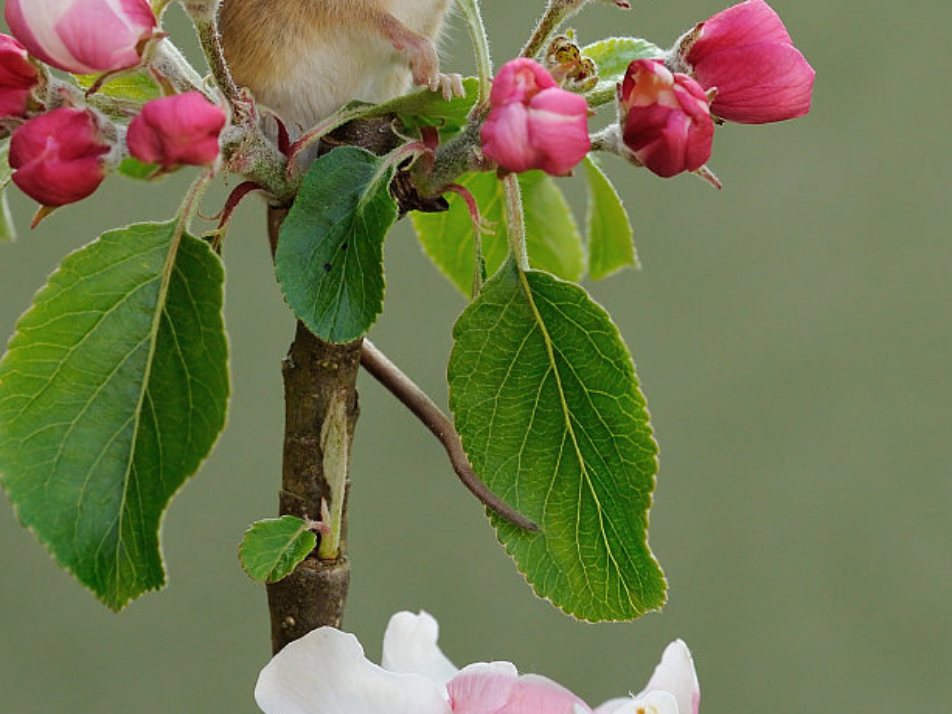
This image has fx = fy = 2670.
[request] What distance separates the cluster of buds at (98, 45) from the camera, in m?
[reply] 0.273 m
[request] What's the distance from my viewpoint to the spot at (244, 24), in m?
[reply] 0.339 m
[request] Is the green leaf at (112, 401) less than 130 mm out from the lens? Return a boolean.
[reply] false
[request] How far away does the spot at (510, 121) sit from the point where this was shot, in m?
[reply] 0.274 m
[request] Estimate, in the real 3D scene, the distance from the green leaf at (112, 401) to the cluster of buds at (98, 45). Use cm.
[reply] 3.9 cm
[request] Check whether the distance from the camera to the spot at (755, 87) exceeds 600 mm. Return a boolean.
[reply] false
